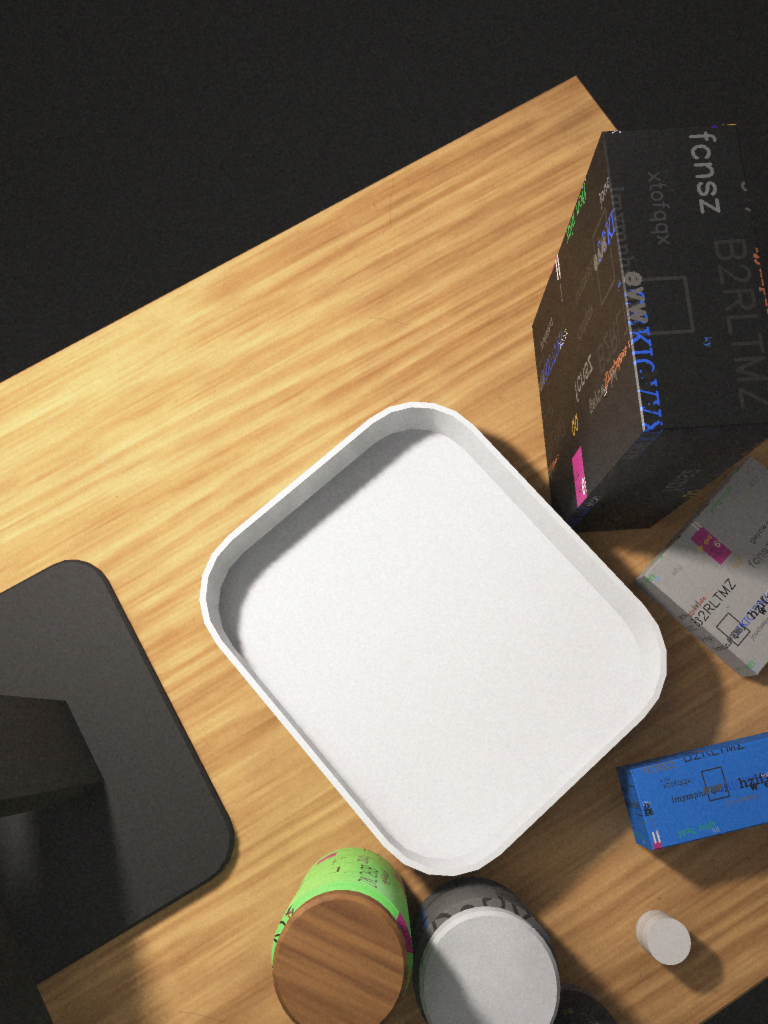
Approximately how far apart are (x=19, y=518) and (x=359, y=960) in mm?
361

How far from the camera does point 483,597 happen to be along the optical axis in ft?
1.909

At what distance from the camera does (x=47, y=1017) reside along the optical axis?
39.6 cm

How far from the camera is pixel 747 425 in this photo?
39.0 cm

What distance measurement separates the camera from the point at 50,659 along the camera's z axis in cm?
56.7

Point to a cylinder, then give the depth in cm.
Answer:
(663, 937), 51.4 cm

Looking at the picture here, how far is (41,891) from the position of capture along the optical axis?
53.5cm

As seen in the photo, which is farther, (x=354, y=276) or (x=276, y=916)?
(x=354, y=276)

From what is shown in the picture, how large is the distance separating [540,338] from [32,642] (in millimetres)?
381

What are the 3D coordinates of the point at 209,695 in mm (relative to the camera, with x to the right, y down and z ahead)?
(-110, 116, 571)

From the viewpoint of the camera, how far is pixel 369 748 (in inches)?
22.05

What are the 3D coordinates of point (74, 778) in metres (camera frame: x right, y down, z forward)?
(-0.172, 0.148, 0.503)

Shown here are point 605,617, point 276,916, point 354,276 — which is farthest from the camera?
point 354,276

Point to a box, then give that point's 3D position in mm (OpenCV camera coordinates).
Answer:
(721, 571), at (209, 37, 560)

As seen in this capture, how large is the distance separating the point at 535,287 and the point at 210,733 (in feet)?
1.221

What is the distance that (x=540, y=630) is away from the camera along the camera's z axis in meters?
0.577

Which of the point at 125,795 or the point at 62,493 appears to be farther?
the point at 62,493

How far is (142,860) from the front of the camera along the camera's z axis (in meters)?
0.539

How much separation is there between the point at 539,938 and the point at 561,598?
208mm
